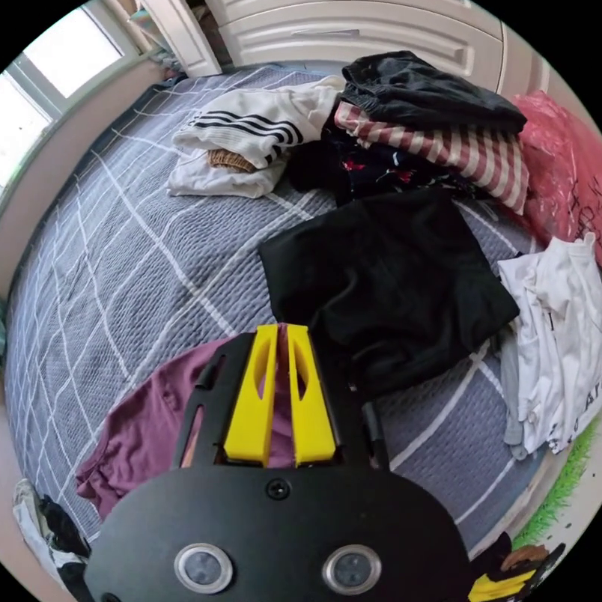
<question>Range to the point at <110, 340>, in cm? Answer in a sentence.</question>
<answer>The point at <110, 340> sits about 27 centimetres away.</answer>
<question>From the viewpoint of this shot, is the point at <270, 156> under 40 centimetres away? Return a boolean.</question>
<answer>true</answer>
<question>How far away from the viewer does the point at <216, 308> sit, in cm? Tell me briefly.</question>
<answer>Estimated at 26 centimetres.</answer>
<question>How far into the scene is the point at <363, 251>, counting from the camera, in cm? Tell me briefly.</question>
<answer>Maybe 22 centimetres.</answer>
